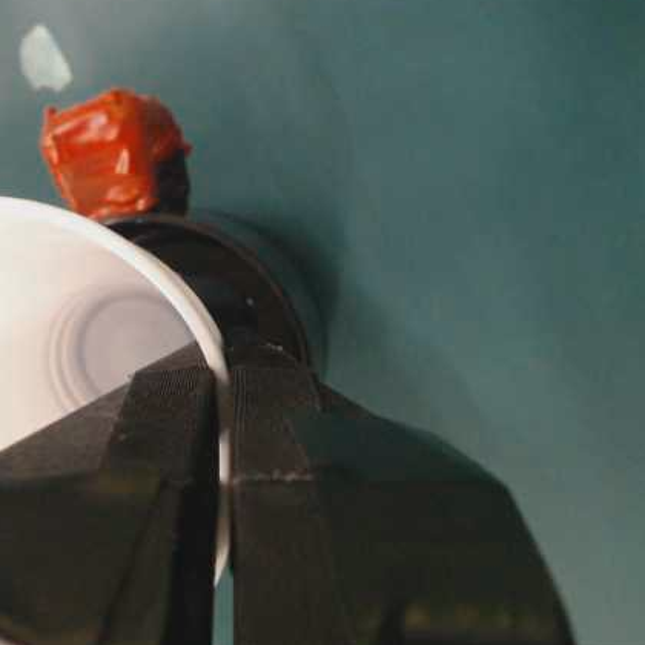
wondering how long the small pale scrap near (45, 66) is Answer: roughly 1.8 centimetres
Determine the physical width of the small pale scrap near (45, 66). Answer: roughly 1.2 centimetres
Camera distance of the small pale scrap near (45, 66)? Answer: roughly 26.2 centimetres
